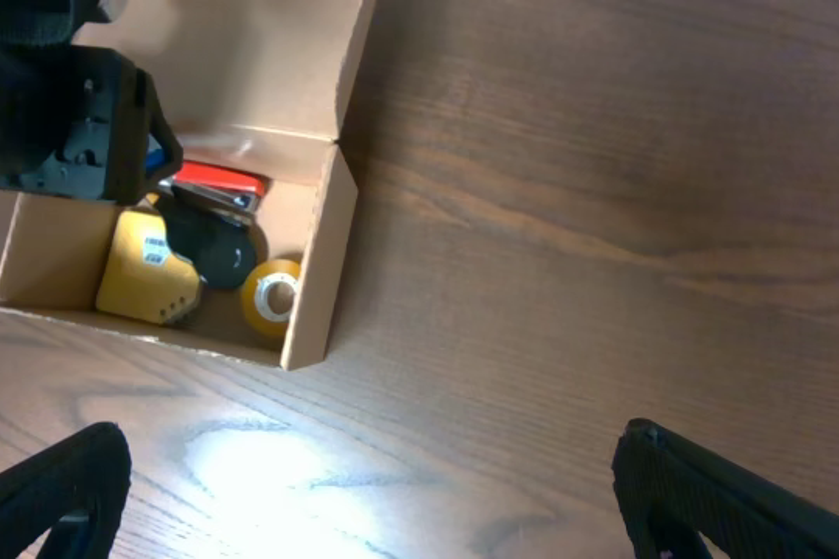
The white barcode label is located 33.5 cm from the end effector's fingertips.
Looking down the gripper's axis, the fingertips are behind the yellow roll @ column 278, row 272 by 26.3 cm.
Relative to my fingers, the yellow roll @ column 278, row 272 is on my left.
